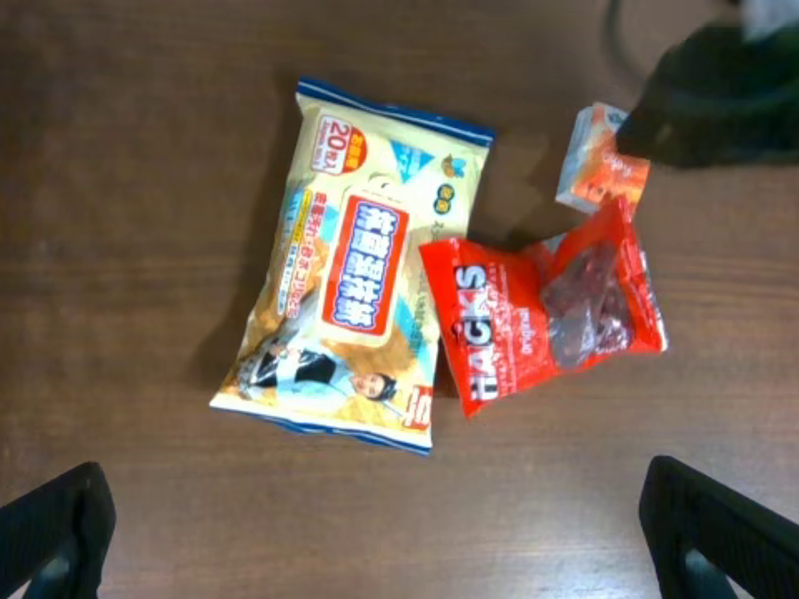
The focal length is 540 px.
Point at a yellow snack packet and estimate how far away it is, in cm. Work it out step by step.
Pixel: (333, 371)
Opposite edges: (318, 432), (406, 111)
Apparent size = √((406 - 318)² + (432 - 111)²) = 333 px
Real size ≈ 21.7 cm
Depth = focal length · real size / apparent size = 540 · 21.7 / 333 = 35.2 cm
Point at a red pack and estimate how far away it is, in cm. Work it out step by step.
Pixel: (548, 308)
Opposite edges: (442, 331), (648, 275)
Apparent size = √((648 - 442)² + (331 - 275)²) = 213 px
Real size ≈ 12.2 cm
Depth = focal length · real size / apparent size = 540 · 12.2 / 213 = 30.9 cm
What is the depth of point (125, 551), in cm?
32.7
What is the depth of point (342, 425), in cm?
32.2
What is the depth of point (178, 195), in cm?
36.2
